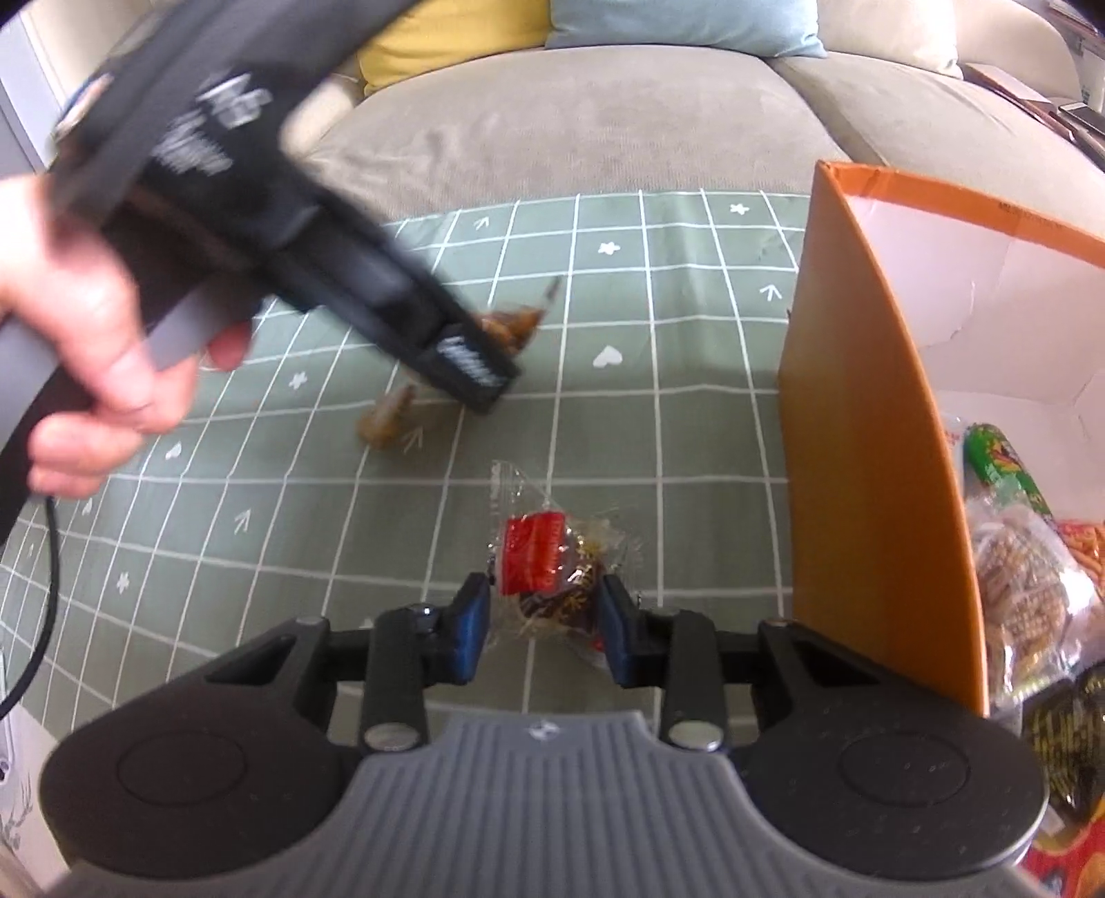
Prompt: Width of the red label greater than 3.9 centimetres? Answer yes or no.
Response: no

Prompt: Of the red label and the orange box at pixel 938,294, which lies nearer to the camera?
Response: The closer one is the red label.

